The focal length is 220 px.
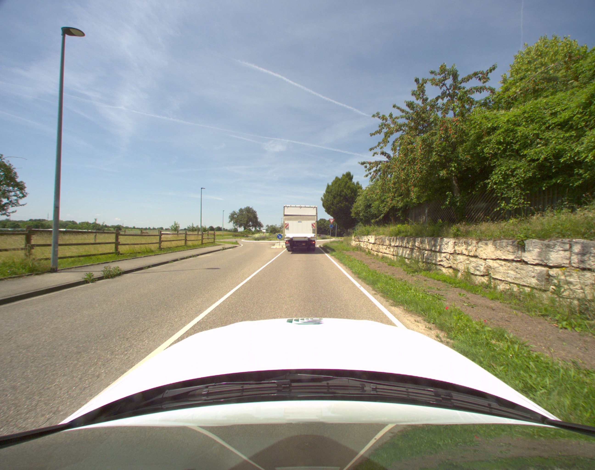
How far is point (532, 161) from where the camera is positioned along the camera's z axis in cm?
636

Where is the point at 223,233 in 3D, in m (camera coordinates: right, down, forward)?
(-26.26, 0.08, 75.19)

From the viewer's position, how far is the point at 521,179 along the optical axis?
21.1ft

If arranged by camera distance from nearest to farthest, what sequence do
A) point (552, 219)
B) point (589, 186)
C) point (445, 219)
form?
point (552, 219), point (589, 186), point (445, 219)

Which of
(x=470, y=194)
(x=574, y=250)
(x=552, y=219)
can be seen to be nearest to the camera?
(x=574, y=250)

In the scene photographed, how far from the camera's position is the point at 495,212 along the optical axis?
8171 mm

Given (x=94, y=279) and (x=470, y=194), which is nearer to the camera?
(x=94, y=279)

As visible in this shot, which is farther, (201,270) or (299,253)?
(299,253)

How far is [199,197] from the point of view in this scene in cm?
3355

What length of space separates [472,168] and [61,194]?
15.4 m

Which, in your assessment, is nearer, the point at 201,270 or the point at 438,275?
the point at 438,275

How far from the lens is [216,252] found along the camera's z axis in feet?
60.6

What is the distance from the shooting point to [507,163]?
663 cm

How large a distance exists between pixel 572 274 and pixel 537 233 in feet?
4.60

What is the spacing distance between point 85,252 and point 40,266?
284 cm

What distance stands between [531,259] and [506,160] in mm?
3501

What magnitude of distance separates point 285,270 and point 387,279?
4.04m

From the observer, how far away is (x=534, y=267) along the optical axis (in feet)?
15.8

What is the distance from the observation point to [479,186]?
846cm

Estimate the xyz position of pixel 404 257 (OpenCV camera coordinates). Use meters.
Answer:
(4.98, 1.13, 10.73)

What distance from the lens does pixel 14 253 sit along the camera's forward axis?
8.14 meters

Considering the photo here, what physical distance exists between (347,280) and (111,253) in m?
11.6

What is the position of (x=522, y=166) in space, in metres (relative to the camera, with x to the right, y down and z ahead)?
(6.23, -1.87, 6.26)
